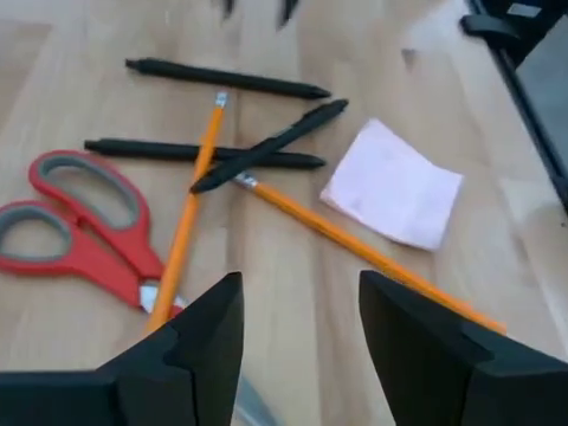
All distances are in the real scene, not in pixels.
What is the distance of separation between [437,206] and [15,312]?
235 mm

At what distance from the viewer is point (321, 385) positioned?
177mm

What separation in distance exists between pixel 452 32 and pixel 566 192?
18.7 centimetres

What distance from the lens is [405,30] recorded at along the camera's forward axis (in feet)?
1.160

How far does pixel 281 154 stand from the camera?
0.236 m

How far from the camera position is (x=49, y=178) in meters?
0.203

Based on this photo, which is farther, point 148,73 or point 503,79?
point 503,79

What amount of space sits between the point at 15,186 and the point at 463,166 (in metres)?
0.280

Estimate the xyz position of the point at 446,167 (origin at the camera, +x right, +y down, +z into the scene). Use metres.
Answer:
(0.111, -0.031, 0.269)

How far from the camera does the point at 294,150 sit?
250 millimetres

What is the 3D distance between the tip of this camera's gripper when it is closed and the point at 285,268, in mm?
95

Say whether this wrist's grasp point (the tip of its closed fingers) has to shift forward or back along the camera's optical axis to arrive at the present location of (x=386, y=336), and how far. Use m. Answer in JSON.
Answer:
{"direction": "back", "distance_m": 0.022}

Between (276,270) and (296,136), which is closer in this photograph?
(276,270)

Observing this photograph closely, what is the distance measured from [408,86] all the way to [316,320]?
21.0 cm

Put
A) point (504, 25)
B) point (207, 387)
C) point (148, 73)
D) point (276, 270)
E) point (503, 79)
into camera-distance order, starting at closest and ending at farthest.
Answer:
point (207, 387) → point (276, 270) → point (148, 73) → point (503, 79) → point (504, 25)

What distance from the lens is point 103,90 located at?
0.247m

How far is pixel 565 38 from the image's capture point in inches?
84.63

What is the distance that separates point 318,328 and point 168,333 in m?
0.133

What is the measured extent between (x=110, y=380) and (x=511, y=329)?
0.755ft

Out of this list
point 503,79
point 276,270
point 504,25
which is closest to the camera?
point 276,270

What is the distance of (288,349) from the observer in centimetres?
18.2

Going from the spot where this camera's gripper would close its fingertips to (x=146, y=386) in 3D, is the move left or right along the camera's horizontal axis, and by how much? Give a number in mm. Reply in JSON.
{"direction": "left", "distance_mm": 19}

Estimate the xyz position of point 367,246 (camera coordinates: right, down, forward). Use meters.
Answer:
(0.046, 0.019, 0.215)

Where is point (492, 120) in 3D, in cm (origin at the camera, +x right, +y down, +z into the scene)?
(16.3, -7.2, 30.7)

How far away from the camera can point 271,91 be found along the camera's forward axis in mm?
273

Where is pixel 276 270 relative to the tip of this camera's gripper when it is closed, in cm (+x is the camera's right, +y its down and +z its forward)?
(-0.9, 1.0, 9.3)

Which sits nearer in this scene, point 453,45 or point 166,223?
point 166,223
